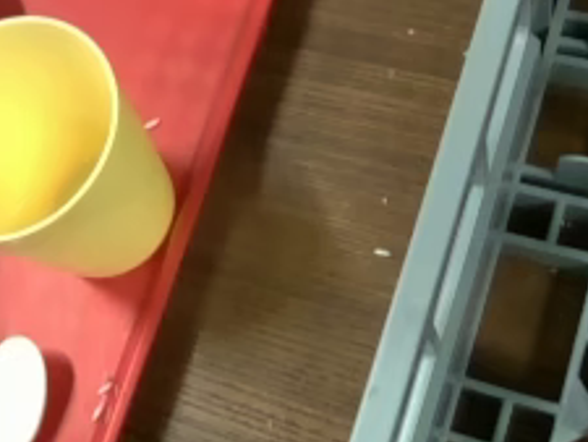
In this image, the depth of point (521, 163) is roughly 298 mm.
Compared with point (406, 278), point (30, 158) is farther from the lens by 107 mm.
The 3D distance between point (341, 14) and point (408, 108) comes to 53 mm.
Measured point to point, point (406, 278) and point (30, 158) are 168 mm apart.
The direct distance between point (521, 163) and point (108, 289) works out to 164 mm.
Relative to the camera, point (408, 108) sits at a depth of 336 mm.
